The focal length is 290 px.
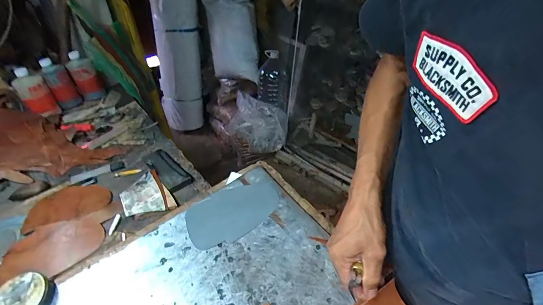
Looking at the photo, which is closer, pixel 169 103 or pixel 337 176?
pixel 337 176

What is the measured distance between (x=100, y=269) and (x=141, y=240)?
7.0 centimetres

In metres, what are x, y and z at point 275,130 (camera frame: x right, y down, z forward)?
(0.026, -0.134, 1.770)

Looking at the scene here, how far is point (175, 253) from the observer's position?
46.5 centimetres

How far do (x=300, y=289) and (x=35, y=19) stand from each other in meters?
1.576

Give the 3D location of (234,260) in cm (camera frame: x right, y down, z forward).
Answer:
(-5.8, 16.9, 44.8)

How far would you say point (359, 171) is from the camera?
0.387 meters

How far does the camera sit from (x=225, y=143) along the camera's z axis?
7.193ft

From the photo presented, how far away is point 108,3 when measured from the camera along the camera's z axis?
3.492ft

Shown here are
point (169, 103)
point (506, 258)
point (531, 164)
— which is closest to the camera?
point (531, 164)

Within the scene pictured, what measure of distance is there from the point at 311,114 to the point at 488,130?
5.579 feet

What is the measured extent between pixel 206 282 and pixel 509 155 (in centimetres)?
39.7

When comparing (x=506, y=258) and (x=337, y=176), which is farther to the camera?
(x=337, y=176)

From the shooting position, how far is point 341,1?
1483mm

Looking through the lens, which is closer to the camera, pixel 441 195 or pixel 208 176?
pixel 441 195

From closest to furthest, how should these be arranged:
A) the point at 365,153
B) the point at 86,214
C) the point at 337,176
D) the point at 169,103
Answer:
the point at 365,153 → the point at 86,214 → the point at 337,176 → the point at 169,103

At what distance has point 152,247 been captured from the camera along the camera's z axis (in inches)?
18.73

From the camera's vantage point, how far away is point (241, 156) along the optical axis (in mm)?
1880

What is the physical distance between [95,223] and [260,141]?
1250mm

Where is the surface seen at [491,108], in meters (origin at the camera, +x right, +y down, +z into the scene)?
(0.163, -0.032, 0.212)

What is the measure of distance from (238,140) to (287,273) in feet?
4.595

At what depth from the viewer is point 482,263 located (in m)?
0.264

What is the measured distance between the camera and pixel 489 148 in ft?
0.732
